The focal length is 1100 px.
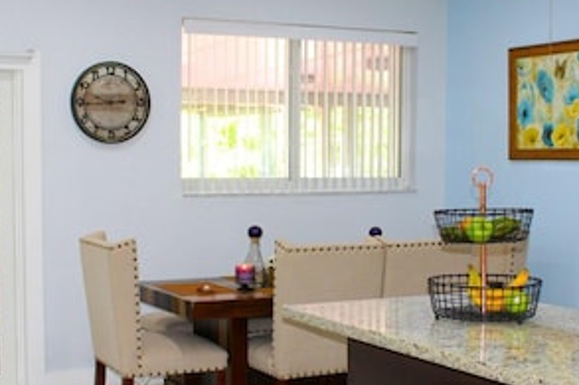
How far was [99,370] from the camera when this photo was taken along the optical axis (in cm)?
555

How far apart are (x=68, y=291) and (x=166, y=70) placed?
1.44 metres

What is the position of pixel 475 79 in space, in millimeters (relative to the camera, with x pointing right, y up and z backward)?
(1213, 734, -7183)

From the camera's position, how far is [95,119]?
6360 mm

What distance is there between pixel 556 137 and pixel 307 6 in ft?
5.78

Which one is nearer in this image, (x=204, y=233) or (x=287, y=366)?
(x=287, y=366)

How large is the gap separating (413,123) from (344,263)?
2321 millimetres

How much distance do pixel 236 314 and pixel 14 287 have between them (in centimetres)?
171

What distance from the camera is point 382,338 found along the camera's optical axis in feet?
10.6

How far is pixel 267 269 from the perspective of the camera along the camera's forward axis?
605 cm

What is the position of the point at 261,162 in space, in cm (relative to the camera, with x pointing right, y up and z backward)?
(-18, 19, -699)

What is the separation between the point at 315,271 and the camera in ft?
17.2

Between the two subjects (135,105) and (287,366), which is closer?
(287,366)

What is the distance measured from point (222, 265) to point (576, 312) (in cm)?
337

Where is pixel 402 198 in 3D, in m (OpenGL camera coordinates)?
(0.76, -0.04, -7.38)

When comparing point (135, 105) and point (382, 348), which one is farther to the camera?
point (135, 105)

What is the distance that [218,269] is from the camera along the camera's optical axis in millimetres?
6757

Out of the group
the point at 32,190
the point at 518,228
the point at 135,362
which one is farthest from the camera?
the point at 32,190

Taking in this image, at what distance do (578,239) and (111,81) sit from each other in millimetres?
2879

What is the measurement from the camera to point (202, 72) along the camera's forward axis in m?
6.75

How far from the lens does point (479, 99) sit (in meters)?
7.15

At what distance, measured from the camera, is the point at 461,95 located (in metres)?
7.32

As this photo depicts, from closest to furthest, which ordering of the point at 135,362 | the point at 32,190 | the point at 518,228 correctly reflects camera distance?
the point at 518,228, the point at 135,362, the point at 32,190
